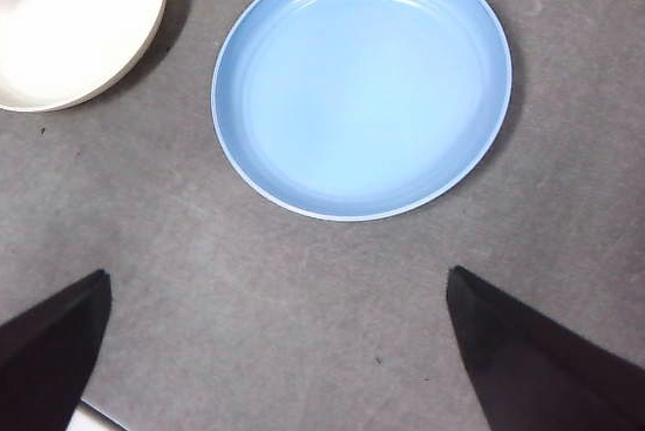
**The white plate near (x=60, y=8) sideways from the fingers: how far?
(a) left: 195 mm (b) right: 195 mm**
a

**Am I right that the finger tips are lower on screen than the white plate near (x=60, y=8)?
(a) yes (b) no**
a

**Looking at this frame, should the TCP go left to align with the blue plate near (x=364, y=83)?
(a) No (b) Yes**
a

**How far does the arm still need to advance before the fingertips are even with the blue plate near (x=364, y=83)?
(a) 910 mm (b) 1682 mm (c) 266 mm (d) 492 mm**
c

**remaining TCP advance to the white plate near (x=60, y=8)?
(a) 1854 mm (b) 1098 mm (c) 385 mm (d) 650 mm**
c

